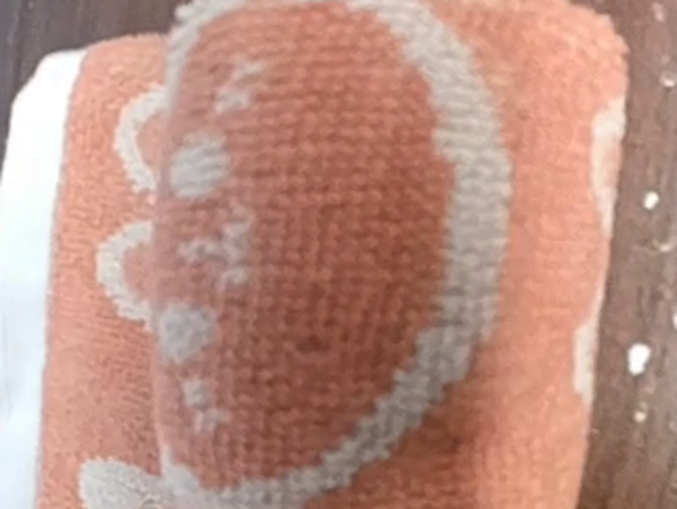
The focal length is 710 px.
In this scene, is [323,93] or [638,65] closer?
[323,93]

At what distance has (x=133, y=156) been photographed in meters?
0.098

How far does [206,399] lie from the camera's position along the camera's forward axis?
0.192 feet

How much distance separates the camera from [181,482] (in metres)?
0.061

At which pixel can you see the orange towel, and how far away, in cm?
(346, 386), 5.5 cm

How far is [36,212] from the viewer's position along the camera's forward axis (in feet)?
0.349

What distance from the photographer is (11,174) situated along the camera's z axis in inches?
4.23

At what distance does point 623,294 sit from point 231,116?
0.207ft

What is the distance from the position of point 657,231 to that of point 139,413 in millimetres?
79

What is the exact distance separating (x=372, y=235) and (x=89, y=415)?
0.071m

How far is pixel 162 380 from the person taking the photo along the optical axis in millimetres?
62

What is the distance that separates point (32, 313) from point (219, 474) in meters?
0.065

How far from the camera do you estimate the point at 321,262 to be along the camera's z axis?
5.5 cm

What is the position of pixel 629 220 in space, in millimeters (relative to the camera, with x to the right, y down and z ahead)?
(41, -5, 93)

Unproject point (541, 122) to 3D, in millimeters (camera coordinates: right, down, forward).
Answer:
(17, -11, 56)

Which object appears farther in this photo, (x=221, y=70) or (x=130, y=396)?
(x=130, y=396)

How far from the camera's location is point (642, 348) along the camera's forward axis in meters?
0.092
